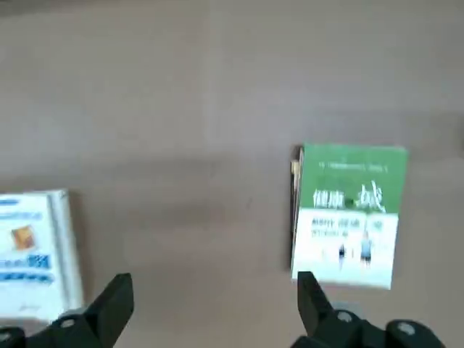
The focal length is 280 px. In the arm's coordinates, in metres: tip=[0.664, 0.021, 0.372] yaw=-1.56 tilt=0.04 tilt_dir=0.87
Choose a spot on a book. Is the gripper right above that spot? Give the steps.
Book: pixel (346, 186)
Where the gripper would land: (235, 187)
Offset right in the picture ≈ 0.189 m
Offset up in the picture ≈ 0.005 m
Picture right, in the arm's axes = (cos(yaw), sin(yaw)) = (cos(-1.56), sin(-1.56)) = (0.011, -1.000)
Picture up, in the arm's axes = (-sin(yaw), cos(yaw)) = (1.000, 0.011)
Move = offset right · picture right + offset up · picture up = 0.189 · (0.011, -1.000) + 0.005 · (1.000, 0.011) = (0.007, -0.189) m
New position = tip + move = (0.664, 0.021) + (0.007, -0.189) = (0.671, -0.168) m
Length of the move = √(0.007² + (-0.189)²) = 0.189 m
Lined up (within 0.02 m)? 0.189 ≥ 0.02, so no
